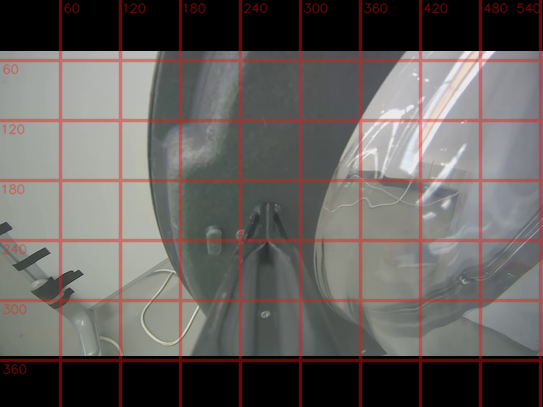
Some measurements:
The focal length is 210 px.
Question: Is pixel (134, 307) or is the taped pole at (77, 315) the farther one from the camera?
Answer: pixel (134, 307)

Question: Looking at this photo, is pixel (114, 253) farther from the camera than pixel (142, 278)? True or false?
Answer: False

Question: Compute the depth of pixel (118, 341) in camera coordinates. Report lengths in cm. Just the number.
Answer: 61.4

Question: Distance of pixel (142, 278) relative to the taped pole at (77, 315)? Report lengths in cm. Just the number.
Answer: 26.0

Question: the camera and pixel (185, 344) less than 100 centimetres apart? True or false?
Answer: True

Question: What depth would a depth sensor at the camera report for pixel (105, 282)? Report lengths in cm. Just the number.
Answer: 68.4

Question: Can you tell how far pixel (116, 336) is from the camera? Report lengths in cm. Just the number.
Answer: 62.9

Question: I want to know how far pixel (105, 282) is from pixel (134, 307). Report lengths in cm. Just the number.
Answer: 13.5

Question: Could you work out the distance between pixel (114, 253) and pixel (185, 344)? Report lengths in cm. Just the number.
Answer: 37.1

